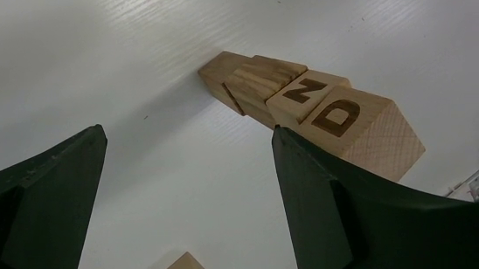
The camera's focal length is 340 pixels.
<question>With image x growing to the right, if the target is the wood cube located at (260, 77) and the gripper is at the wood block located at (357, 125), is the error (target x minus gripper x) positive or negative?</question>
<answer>negative</answer>
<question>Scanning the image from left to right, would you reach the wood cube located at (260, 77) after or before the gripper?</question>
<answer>after</answer>
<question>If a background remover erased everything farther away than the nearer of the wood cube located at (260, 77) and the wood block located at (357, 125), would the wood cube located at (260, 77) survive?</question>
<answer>no</answer>
